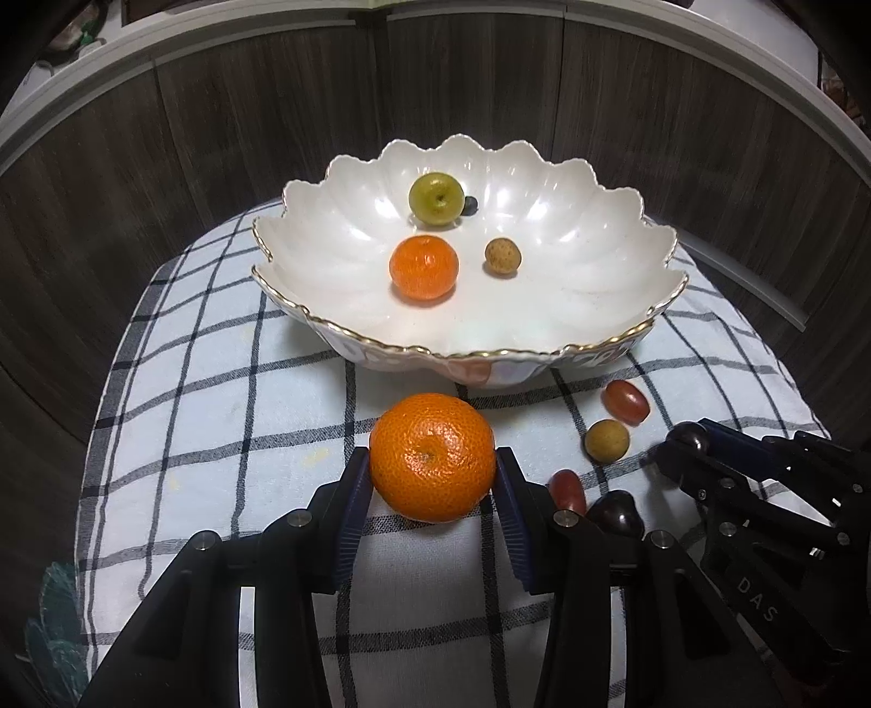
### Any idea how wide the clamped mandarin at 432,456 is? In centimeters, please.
4.2 centimeters wide.

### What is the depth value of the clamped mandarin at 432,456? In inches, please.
4.1 inches.

